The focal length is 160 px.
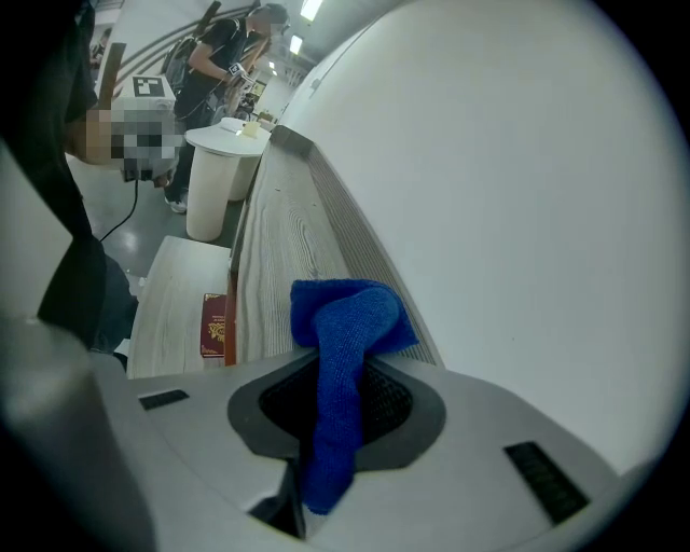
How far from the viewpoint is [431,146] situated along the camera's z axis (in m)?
0.157

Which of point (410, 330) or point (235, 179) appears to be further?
point (235, 179)

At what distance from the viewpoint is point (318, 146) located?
1.380 ft

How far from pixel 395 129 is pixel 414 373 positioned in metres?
0.310

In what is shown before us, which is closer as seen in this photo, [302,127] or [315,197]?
[315,197]

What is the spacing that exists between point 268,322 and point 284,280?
0.138ft

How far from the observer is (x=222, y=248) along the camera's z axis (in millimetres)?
678

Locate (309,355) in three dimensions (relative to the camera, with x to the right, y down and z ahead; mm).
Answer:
(-19, 52, 91)

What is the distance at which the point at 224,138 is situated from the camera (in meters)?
0.698

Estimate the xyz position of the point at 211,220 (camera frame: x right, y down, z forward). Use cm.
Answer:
(-91.1, -34.4, 93.7)

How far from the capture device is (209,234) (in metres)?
1.000

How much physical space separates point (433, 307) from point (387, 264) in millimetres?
67

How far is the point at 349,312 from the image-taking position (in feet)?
0.329

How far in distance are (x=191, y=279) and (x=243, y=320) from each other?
678 millimetres

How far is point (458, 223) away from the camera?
131mm

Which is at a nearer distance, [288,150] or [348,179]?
[348,179]

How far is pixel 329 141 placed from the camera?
37.7 cm
